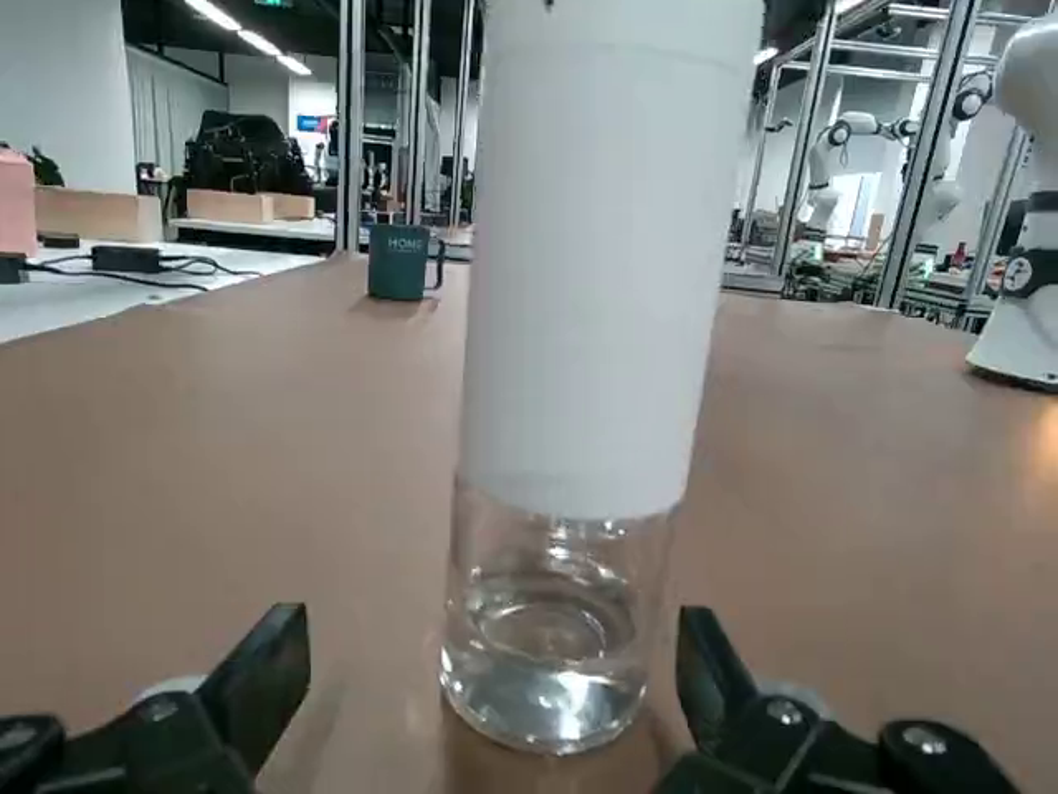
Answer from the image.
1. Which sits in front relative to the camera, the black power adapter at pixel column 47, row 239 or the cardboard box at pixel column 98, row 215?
The black power adapter.
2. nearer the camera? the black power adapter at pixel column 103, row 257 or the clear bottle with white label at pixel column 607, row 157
The clear bottle with white label.
